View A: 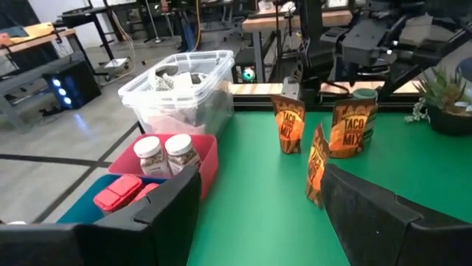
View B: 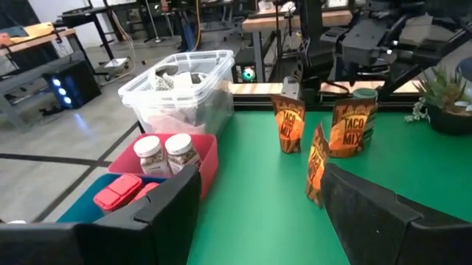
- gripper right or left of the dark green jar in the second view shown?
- Left
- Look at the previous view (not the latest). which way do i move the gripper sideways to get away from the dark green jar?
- Left
